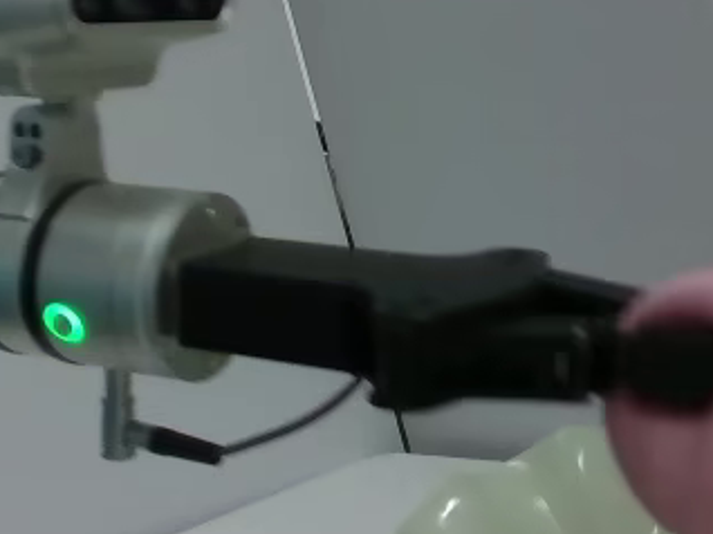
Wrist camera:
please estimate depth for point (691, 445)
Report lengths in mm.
370 millimetres
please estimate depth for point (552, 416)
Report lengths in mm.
874 millimetres
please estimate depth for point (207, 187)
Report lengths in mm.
964 millimetres
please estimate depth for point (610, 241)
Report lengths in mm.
782 millimetres
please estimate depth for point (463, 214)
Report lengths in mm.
893 millimetres
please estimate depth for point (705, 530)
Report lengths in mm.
375 millimetres
